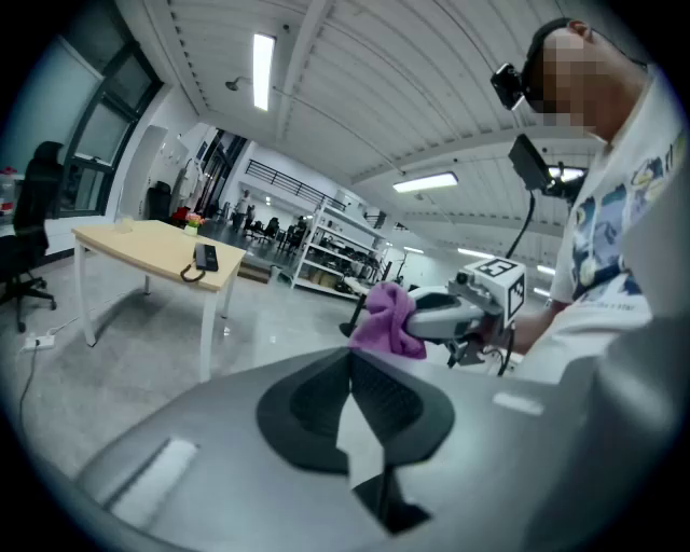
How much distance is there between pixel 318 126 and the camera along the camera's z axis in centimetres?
206.2

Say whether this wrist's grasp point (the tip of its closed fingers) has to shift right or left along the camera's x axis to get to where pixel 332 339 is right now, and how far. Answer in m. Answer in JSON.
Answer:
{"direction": "left", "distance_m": 0.195}

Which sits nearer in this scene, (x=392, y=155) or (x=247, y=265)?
(x=392, y=155)

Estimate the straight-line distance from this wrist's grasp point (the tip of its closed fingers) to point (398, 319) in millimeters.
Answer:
78

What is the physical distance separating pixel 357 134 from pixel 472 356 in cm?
279.4

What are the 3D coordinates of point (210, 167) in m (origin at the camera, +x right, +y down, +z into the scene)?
(-4.158, -3.175, 3.580)

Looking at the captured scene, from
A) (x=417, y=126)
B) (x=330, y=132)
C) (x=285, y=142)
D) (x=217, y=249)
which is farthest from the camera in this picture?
(x=285, y=142)

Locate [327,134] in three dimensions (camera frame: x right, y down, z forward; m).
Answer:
(-0.333, -2.277, 2.212)

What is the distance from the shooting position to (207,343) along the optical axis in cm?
64.2

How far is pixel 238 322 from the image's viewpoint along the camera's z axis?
1496mm

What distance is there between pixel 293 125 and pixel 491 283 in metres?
3.40

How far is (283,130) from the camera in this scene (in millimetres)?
2261

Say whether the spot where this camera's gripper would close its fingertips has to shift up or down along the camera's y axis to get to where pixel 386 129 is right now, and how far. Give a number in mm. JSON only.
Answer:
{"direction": "up", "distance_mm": 1928}

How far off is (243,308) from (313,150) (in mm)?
3156

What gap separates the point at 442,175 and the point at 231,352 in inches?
114.01

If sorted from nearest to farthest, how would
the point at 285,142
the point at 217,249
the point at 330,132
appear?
the point at 217,249 → the point at 330,132 → the point at 285,142

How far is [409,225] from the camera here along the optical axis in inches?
178.67

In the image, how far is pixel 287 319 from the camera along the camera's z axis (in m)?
2.03

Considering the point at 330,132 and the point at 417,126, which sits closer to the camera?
the point at 417,126

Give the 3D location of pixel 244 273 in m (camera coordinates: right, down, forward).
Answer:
(-1.897, 0.030, 2.706)

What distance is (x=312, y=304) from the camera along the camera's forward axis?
290.6 cm

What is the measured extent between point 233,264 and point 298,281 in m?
2.35

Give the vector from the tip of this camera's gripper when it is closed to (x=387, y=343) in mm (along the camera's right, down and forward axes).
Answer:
(38, 30, 66)

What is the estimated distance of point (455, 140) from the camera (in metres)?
1.38

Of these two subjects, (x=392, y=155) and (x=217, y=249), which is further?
(x=392, y=155)

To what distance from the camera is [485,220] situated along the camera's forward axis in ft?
8.26

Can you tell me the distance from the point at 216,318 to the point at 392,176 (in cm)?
349.0
